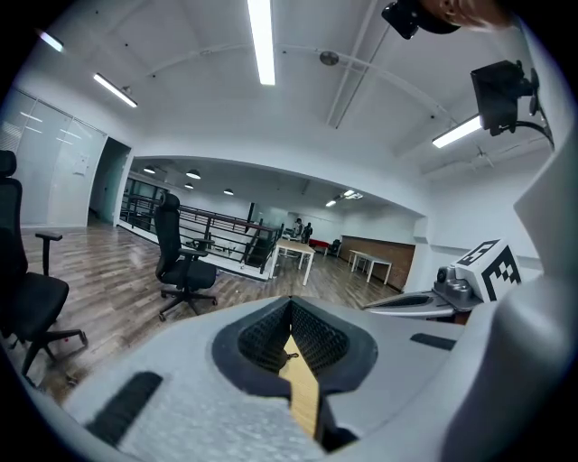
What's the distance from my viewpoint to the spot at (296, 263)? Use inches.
174.2
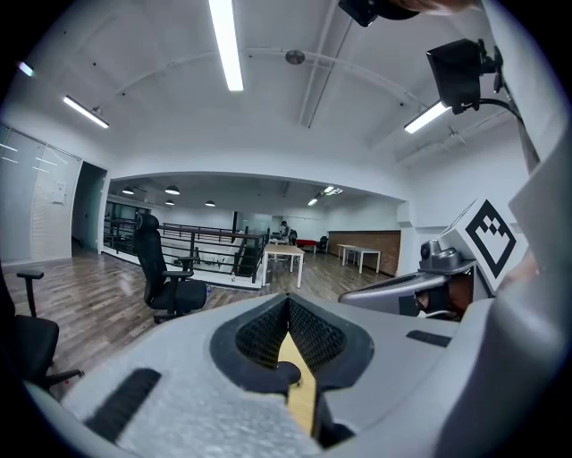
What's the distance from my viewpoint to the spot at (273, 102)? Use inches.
89.2
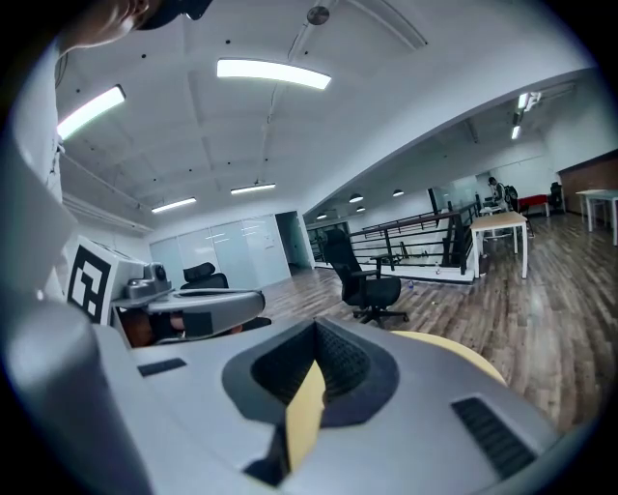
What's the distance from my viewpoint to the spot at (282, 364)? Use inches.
2.7
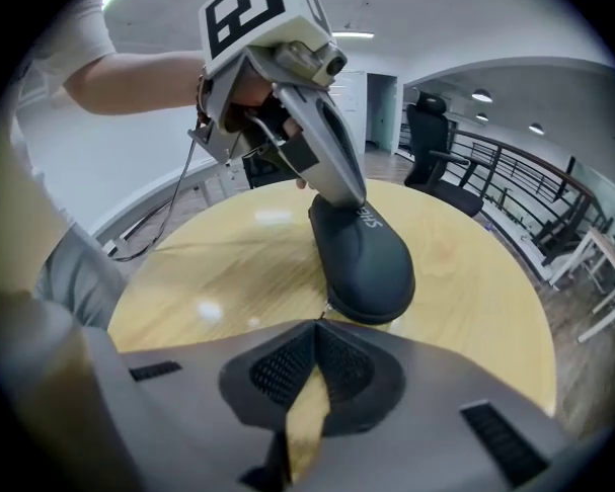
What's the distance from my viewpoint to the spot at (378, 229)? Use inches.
4.4
